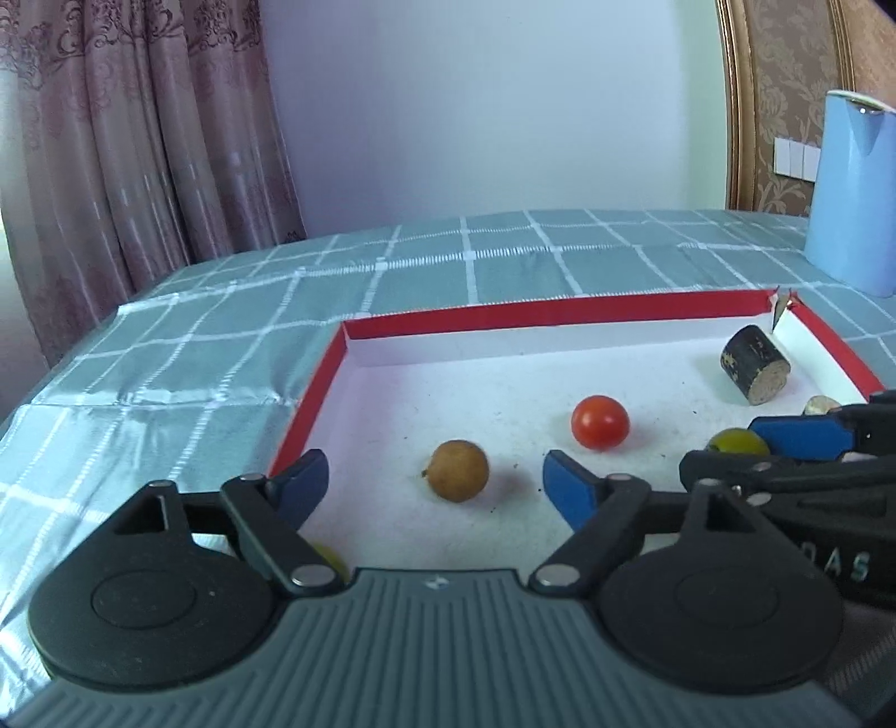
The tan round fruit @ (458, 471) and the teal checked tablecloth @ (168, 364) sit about 0.29 m from each other.
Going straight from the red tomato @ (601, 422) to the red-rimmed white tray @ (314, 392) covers 0.14 m.
